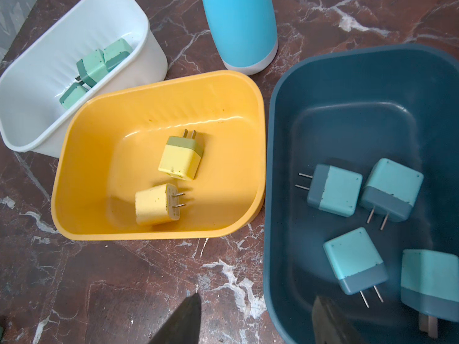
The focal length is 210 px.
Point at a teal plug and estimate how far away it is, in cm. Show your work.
Location: (333, 190)
Edge pixels: (322, 210), (333, 166)
Apparent size = √((333 - 322)² + (210 - 166)²) = 45 px
Real size ≈ 4.3 cm
Distance from the camera = focal length × real size / apparent size = 210 × 4.3 / 45 = 20.1 cm
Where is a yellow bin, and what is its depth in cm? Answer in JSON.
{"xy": [121, 127], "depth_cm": 29.6}
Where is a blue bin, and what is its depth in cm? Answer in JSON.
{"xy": [362, 106], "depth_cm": 24.3}
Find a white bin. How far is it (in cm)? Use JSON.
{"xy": [32, 117], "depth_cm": 33.2}
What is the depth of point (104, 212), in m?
0.279
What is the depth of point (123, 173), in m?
0.298
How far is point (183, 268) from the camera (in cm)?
25.0
